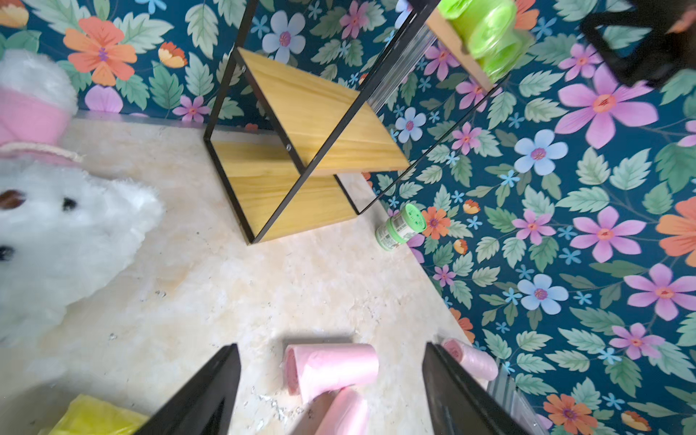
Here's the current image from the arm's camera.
Operator: How much farther forward along the gripper's pointing direction is the lime green roll at <484, 21> than the fingertips, in centimeters? Tell me briefly.
Robot: About 21.6cm.
Operator: How much farther forward along the gripper's pointing direction is the pink roll at <322, 367> than the fingertips, in centimeters? Tell me briefly.
Robot: About 13.2cm.
Operator: For alignment with the lime green roll at <484, 21>, is a left correction of the hand required? (yes/no)
Robot: No
Operator: Is the target, the pink roll at <322, 367>, left or right of where the fingers are? Answer in a sentence.
Robot: It's left for the pink roll at <322, 367>.
Operator: In the gripper's frame of reference, is the lime green roll at <484, 21> up or down from the jaws' axis, and how much, in centimeters? Tell me briefly.
Robot: 13.9cm up in the wrist view.
Operator: How much should the hand move up or down, in its own frame, to line up with the pink roll at <322, 367>, in centimeters? Answer in a sentence.
Robot: That's 20.6cm down, gripper frame.
